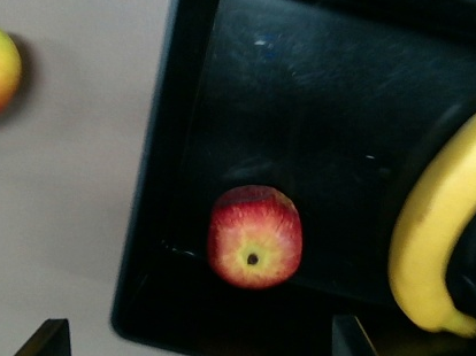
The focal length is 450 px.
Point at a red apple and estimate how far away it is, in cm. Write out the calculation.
Location: (254, 237)
Endpoints: (255, 185), (255, 288)
Span in pixels = 288 − 185 = 103 px
True span ≈ 7.1 cm
Depth = focal length × true span ÷ span in pixels = 450 × 7.1 ÷ 103 = 31.0 cm
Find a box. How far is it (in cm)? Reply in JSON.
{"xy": [154, 177], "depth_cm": 26.9}
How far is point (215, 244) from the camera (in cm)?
29.7
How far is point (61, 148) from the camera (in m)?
0.35
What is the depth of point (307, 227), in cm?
35.0
